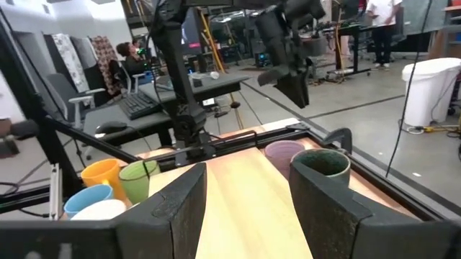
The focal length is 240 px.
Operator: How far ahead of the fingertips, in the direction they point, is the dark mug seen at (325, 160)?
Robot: 12.0 inches
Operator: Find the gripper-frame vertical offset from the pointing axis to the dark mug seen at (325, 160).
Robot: down by 6.1 inches
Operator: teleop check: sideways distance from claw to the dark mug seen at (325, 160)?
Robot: right by 6.8 inches
